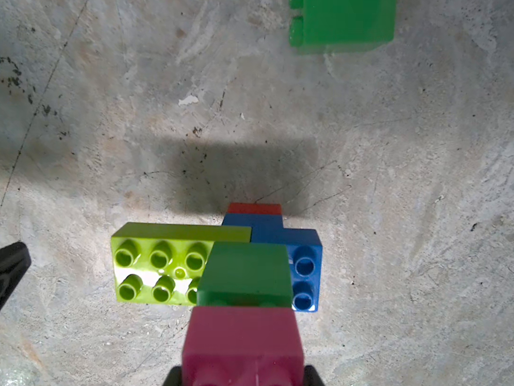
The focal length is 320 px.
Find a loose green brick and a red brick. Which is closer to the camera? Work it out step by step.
Loose green brick: at (346, 1), depth ≈ 14.0 cm
Red brick: at (254, 209), depth ≈ 19.0 cm
Comparison: 14.0 < 19.0
Closer to the camera: loose green brick
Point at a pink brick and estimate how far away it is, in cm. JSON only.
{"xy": [242, 339], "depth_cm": 8.6}
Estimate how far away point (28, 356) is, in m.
0.24
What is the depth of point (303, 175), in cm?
19.2
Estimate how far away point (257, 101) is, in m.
0.18
